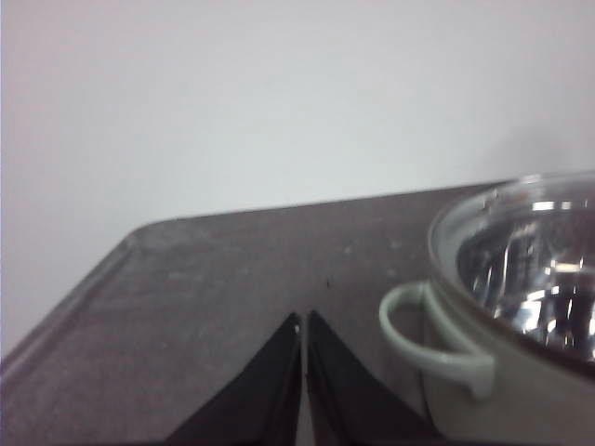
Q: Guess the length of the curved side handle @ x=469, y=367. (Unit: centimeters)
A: Approximately 8 cm
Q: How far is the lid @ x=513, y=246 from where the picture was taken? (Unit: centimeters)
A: Approximately 32 cm
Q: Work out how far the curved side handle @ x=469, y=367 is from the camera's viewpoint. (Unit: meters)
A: Approximately 0.20 m
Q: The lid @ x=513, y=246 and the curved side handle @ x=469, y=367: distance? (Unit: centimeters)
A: Approximately 15 cm
